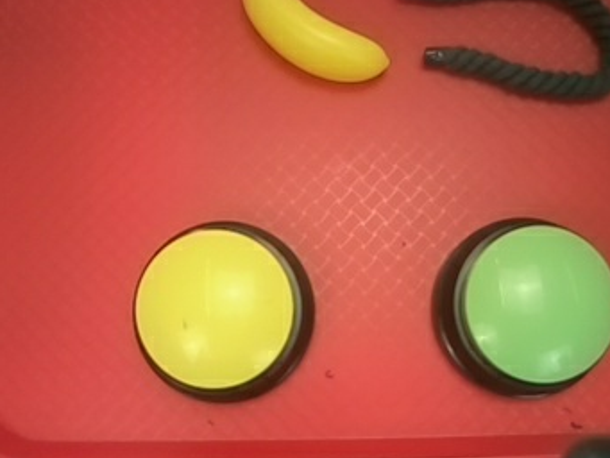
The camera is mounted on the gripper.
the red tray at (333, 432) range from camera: 28.8 centimeters
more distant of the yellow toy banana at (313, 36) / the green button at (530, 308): the yellow toy banana
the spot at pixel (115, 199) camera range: 32.3 centimeters
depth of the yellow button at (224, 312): 26.9 centimeters
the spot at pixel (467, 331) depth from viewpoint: 26.5 centimeters
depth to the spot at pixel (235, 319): 26.9 centimeters
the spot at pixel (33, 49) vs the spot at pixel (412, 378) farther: the spot at pixel (33, 49)
